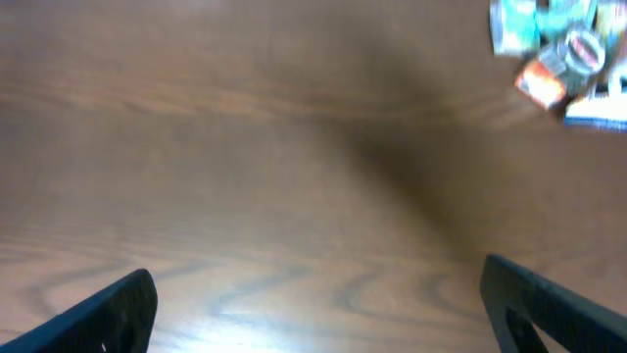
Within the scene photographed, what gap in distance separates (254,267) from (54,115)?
31.5 cm

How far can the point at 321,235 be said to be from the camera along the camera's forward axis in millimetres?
364

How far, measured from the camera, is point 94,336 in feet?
0.227

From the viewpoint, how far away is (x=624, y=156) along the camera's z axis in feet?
1.310

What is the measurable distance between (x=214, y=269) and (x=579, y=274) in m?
0.415

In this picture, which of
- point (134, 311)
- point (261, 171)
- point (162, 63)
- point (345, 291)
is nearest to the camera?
point (134, 311)

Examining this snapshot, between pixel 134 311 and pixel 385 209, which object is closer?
pixel 134 311

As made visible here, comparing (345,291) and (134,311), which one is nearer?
(134,311)

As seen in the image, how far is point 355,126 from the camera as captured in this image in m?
0.400

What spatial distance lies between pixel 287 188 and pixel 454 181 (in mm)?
202

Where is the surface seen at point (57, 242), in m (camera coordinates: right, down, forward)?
(-0.285, 0.076, 0.354)

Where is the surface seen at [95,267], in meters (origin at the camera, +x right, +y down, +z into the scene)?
(-0.238, 0.102, 0.349)

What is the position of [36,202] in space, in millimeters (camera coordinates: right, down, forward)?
(-318, 32, 365)

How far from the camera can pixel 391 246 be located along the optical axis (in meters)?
0.363

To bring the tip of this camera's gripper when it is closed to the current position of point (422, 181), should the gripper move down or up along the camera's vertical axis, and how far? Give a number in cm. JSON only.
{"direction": "up", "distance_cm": 2.7}

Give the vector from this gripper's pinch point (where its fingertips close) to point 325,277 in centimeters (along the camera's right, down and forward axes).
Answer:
(1.7, 7.9, 25.7)

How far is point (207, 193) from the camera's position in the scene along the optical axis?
37.3 centimetres

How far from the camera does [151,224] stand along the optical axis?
14.26 inches

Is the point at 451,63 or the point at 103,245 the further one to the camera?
the point at 451,63

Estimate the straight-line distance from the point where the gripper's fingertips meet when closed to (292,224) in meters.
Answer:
0.273

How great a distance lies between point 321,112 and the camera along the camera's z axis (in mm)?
404

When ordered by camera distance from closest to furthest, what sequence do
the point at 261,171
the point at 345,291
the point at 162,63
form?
the point at 345,291 < the point at 261,171 < the point at 162,63

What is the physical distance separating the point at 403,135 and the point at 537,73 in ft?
0.622

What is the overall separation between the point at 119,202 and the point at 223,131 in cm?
14.6

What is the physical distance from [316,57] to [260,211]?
217 millimetres

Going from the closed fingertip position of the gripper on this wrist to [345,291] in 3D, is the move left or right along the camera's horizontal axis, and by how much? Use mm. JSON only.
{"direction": "right", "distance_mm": 38}

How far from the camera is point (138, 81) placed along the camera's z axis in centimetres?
40.7
